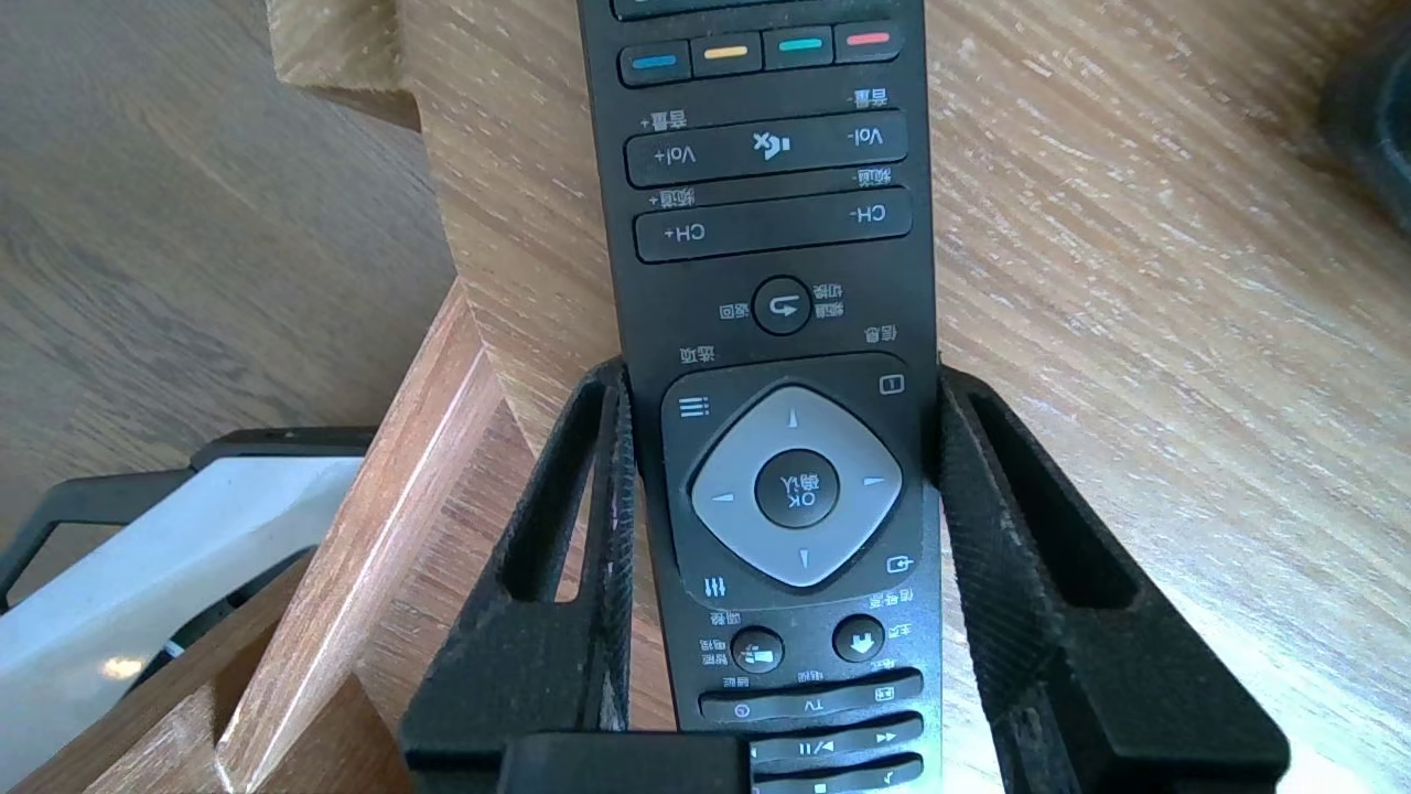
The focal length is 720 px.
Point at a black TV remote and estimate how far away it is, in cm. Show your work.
Location: (762, 125)
Endpoints: (633, 400), (934, 388)
Apparent size = sqrt((934 - 633)^2 + (400 - 388)^2) = 301 px
Physical size ≈ 4.7 cm
Distance from the camera = focal length * physical size / apparent size = 720 * 4.7 / 301 = 11.2 cm
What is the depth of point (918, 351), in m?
0.110
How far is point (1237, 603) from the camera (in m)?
0.144
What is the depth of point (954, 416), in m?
0.105
